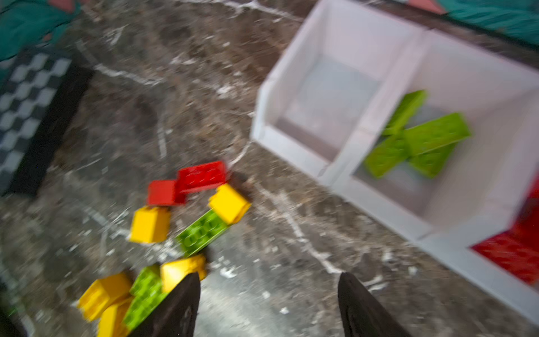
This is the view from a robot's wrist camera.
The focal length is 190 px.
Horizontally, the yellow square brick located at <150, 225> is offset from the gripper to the left.
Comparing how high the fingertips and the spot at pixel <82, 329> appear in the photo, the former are higher.
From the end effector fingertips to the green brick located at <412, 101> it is 264 mm.
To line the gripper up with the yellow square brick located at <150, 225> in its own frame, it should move 159 mm left and 85 mm down.
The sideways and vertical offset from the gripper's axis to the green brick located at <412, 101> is 179 mm right and 57 mm up.
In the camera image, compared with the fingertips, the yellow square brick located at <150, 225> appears higher.
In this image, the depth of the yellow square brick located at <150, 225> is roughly 255 mm.
